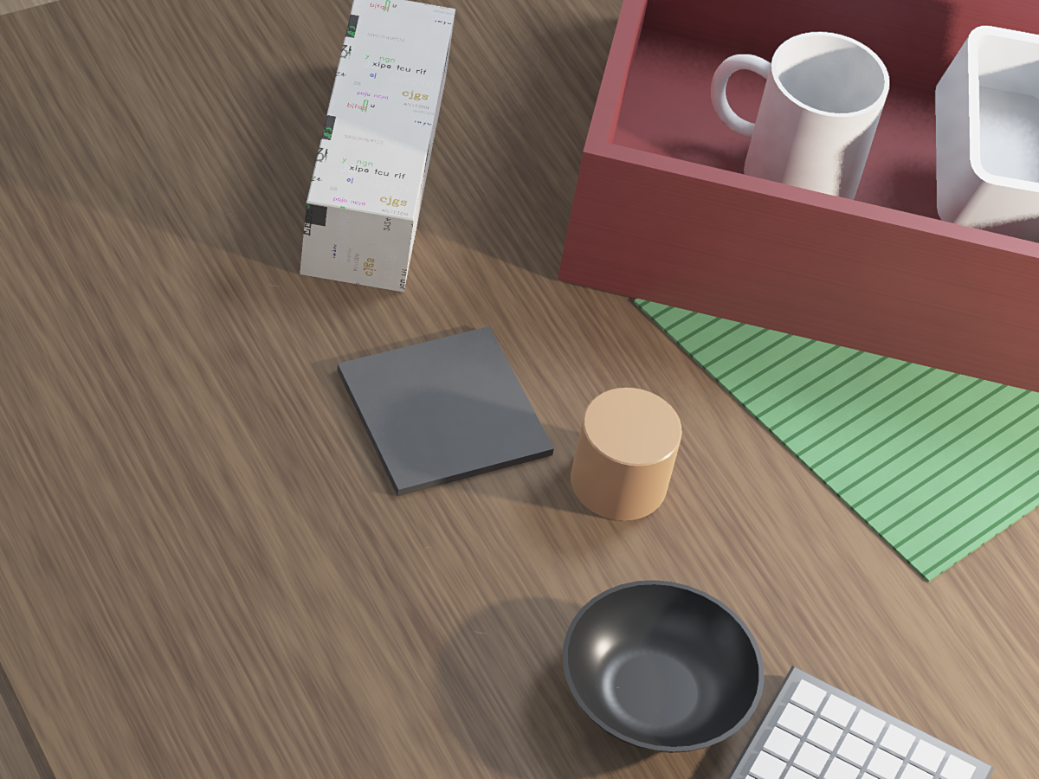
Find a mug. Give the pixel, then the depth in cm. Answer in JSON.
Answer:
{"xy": [802, 130], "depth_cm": 182.9}

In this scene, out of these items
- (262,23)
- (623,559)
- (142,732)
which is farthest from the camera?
(262,23)

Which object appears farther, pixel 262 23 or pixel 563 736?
pixel 262 23

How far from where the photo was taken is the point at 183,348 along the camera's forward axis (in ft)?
5.78

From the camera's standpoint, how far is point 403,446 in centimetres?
172.5

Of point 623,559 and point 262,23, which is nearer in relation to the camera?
point 623,559

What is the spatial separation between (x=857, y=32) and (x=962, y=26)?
73mm

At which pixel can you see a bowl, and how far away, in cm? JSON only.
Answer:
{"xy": [663, 666], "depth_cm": 164.9}

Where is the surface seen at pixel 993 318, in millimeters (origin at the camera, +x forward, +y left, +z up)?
(1778, -299, 45)

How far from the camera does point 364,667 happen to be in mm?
1628

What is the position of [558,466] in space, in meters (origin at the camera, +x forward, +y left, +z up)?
(1.738, -0.024, -0.048)

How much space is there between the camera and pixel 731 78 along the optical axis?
196.7cm

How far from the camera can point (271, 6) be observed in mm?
1964

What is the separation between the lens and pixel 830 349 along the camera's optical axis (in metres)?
1.82

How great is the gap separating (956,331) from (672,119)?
0.27 metres

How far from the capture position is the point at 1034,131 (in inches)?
74.18

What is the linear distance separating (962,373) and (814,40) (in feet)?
0.79

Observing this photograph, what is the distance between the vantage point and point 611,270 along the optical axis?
1815 mm

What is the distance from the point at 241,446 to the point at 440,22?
33.9cm
